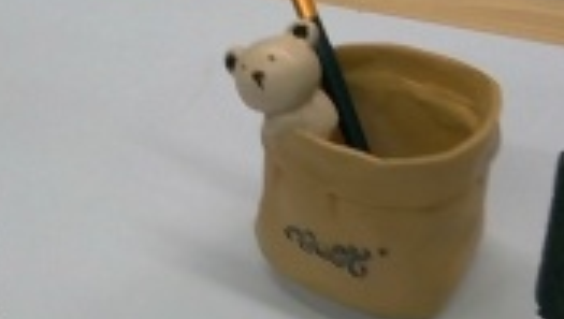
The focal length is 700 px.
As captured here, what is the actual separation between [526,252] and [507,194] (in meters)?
0.034

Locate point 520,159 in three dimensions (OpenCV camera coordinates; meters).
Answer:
(0.104, 0.000, 0.322)

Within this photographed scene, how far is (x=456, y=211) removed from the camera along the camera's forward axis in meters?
0.230

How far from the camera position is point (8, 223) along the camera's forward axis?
317mm

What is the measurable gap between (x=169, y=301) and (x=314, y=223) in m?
0.073

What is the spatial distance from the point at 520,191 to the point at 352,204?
11.1cm

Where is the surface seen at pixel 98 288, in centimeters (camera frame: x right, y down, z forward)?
(-7.6, 5.3, 28.2)

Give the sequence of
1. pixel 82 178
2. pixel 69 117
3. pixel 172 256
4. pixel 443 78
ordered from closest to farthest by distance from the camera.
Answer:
pixel 443 78 < pixel 172 256 < pixel 82 178 < pixel 69 117

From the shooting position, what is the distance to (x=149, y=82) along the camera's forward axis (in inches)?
15.99

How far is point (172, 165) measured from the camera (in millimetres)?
341

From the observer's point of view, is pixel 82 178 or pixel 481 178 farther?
pixel 82 178

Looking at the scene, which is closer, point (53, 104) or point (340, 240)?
point (340, 240)

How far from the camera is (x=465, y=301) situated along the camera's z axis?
0.865 ft

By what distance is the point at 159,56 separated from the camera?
1.404ft

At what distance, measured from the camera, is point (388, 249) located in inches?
9.18

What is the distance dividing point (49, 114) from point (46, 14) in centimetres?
13.8

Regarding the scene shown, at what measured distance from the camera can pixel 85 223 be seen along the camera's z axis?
0.313 m

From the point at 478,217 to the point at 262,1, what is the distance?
27.0 centimetres

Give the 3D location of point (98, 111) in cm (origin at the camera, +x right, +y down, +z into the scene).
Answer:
(-10.4, -2.7, 38.7)

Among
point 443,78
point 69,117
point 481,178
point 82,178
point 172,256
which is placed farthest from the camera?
point 69,117

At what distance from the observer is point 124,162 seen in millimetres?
347

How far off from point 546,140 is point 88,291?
0.213 metres

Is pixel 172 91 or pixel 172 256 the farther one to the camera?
pixel 172 91
